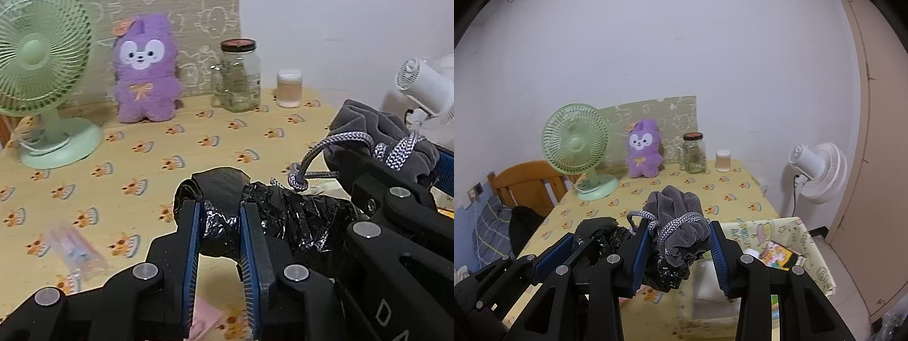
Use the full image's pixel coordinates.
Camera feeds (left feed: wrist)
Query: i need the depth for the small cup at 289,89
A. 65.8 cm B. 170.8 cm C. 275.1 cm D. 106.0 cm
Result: A
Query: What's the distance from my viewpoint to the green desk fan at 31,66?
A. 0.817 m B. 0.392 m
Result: B
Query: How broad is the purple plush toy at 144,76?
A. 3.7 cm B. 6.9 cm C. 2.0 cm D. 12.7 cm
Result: D
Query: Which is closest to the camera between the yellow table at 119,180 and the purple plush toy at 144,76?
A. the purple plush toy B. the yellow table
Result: B
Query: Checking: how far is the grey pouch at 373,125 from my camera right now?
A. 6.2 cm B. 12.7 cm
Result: B
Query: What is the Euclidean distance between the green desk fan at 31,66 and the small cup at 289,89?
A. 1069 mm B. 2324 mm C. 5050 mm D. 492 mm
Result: D
